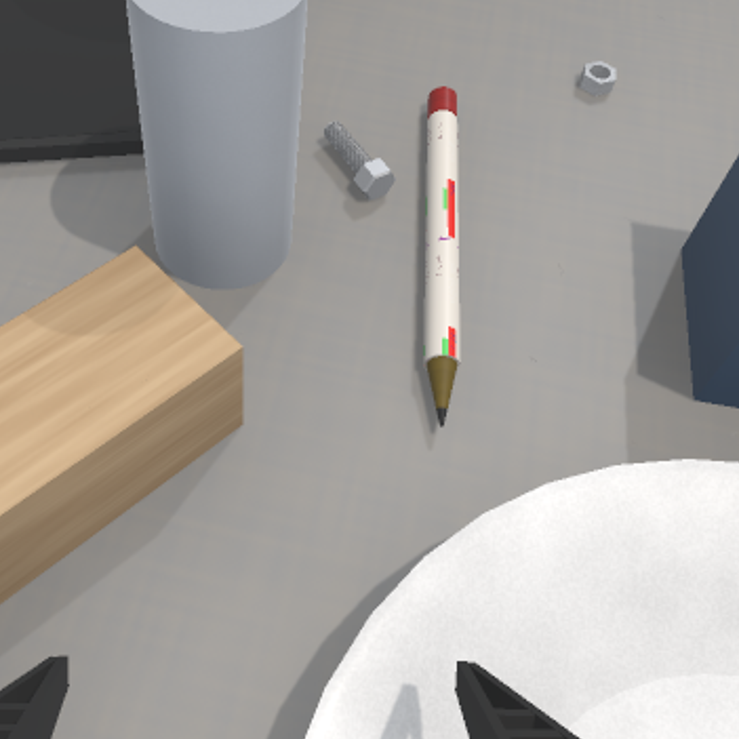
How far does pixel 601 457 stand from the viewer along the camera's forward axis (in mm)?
215

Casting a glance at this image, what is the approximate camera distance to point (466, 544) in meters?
0.17

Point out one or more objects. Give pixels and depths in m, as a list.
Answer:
- nut [598,78]: 0.286 m
- pen [443,249]: 0.234 m
- bolt [358,163]: 0.252 m
- cylinder [220,95]: 0.179 m

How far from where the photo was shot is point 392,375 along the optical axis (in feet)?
0.72

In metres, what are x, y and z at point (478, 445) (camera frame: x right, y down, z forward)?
(0.025, 0.018, 0.213)

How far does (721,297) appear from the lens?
0.729 ft

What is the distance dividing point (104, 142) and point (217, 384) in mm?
100

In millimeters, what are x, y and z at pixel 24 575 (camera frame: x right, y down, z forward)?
(-70, 42, 176)

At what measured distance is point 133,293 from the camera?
186 millimetres

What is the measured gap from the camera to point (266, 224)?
216mm

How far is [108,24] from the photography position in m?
0.27

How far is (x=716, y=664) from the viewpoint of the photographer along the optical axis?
0.607ft
